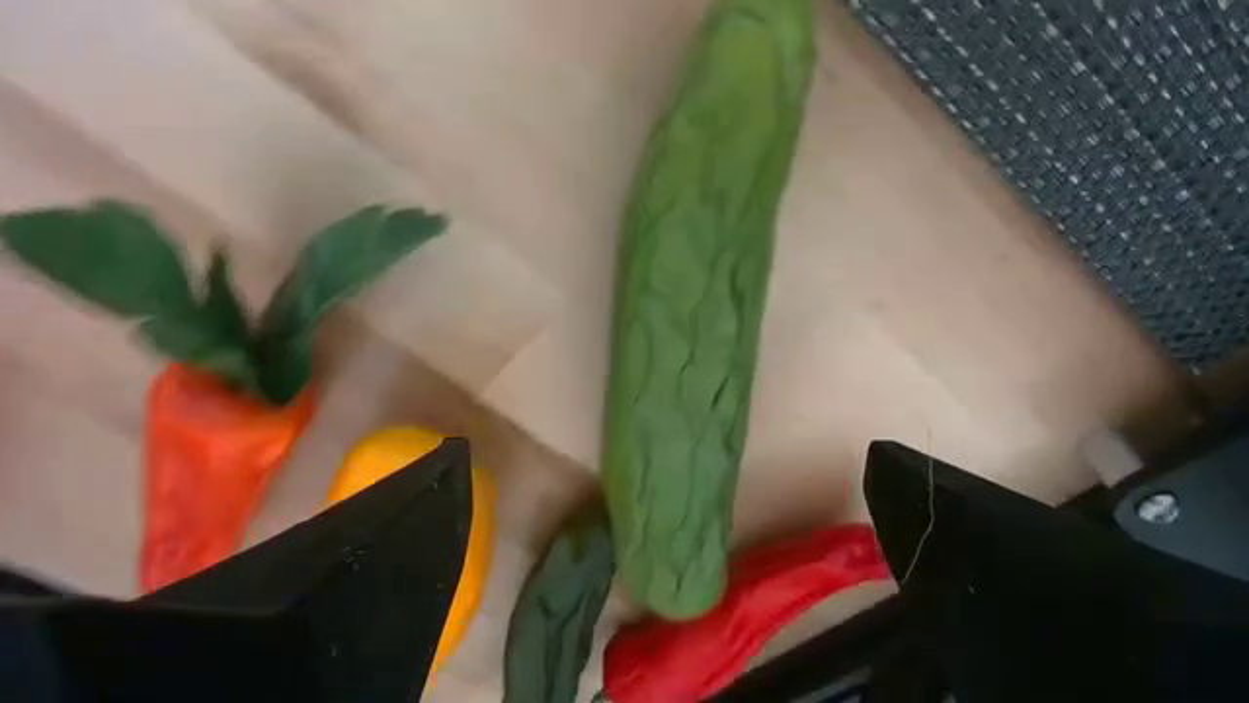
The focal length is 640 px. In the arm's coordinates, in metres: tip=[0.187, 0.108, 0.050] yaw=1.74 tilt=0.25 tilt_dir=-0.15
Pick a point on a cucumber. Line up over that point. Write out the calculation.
Cucumber: pixel (695, 311)
Where the gripper would land: (682, 355)
Offset right in the image ≈ 0.002 m
Offset up in the image ≈ 0.011 m
Image right, in the arm's axes = (cos(yaw), sin(yaw)) = (cos(1.74), sin(1.74)) = (-0.168, 0.986)
Image up, in the arm's axes = (-sin(yaw), cos(yaw)) = (-0.986, -0.168)
Move = offset right · image right + offset up · image up = 0.002 · (-0.168, 0.986) + 0.011 · (-0.986, -0.168) = (-0.011, 0.000) m
New position = tip + move = (0.187, 0.108) + (-0.011, 0.000) = (0.176, 0.108) m
Distance to move = √((-0.011)² + 0.000²) = 0.011 m
Lined up to begin with (within 0.02 m)? 0.011 < 0.02, so yes
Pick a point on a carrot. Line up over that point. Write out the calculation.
Carrot: pixel (205, 459)
Where the gripper would land: (682, 355)
Offset right in the image ≈ -0.115 m
Offset up in the image ≈ -0.032 m
Image right, in the arm's axes = (cos(yaw), sin(yaw)) = (cos(1.74), sin(1.74)) = (-0.168, 0.986)
Image up, in the arm's axes = (-sin(yaw), cos(yaw)) = (-0.986, -0.168)
Move = offset right · image right + offset up · image up = -0.115 · (-0.168, 0.986) + (-0.032) · (-0.986, -0.168) = (0.051, -0.108) m
New position = tip + move = (0.187, 0.108) + (0.051, -0.108) = (0.238, 0.000) m
Distance to move = √(0.051² + (-0.108)²) = 0.119 m
Lined up to begin with (within 0.02 m)? 0.119 ≥ 0.02, so no
